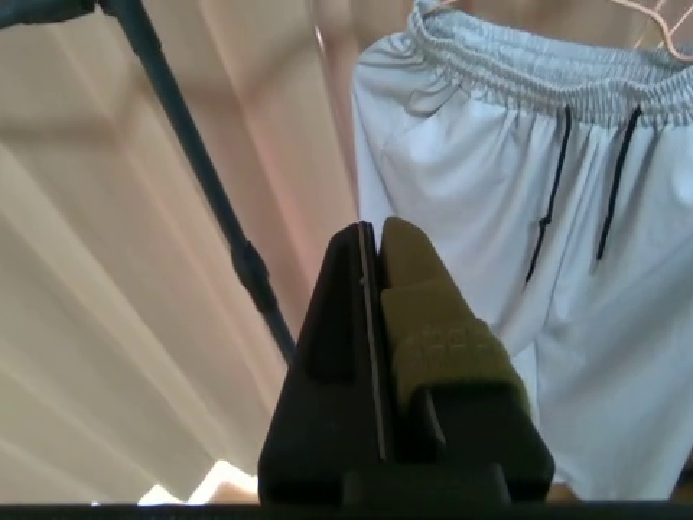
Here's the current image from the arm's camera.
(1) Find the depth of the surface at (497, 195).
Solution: 0.493 m
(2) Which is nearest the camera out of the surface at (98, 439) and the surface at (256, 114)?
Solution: The surface at (256, 114)
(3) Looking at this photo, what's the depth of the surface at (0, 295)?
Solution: 0.734 m
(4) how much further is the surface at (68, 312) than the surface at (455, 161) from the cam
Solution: 0.303 m
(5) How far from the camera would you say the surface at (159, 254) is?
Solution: 0.739 m
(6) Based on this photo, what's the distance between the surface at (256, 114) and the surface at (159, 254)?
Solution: 0.273 m
